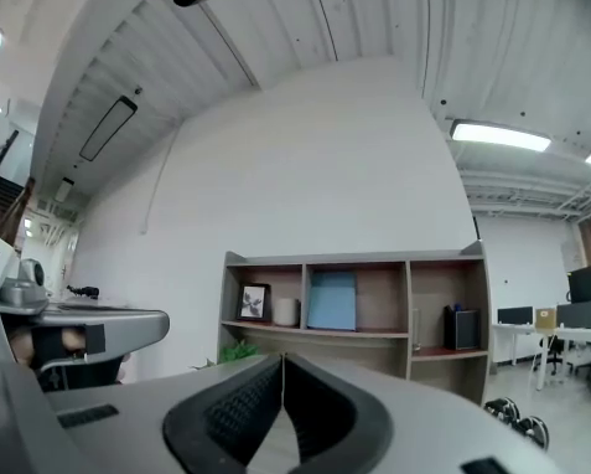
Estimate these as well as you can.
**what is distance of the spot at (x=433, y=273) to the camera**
56.9 centimeters

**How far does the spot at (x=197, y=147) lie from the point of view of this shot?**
132.1 centimeters

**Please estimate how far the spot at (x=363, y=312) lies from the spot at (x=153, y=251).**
133.3 centimeters

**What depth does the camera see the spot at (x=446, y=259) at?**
46.8 centimeters

